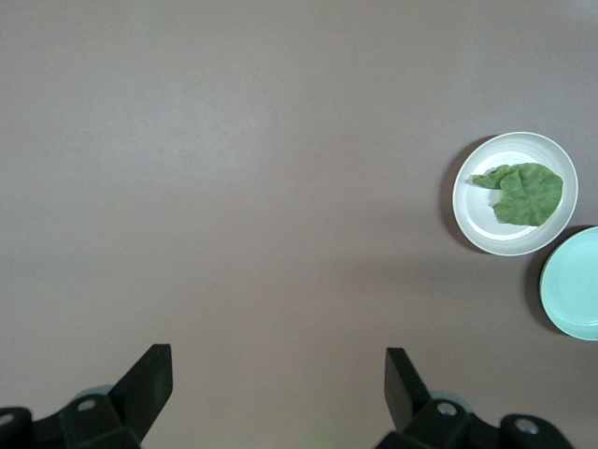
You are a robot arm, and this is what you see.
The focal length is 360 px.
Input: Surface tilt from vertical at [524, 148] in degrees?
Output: 71°
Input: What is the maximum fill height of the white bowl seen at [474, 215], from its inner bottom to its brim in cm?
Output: 1.6 centimeters
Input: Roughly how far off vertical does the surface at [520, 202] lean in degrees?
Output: 80°
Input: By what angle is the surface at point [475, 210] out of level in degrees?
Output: 9°
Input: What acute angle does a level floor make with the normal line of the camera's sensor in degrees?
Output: 81°
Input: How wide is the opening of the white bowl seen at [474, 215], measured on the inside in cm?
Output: 18.5 centimeters
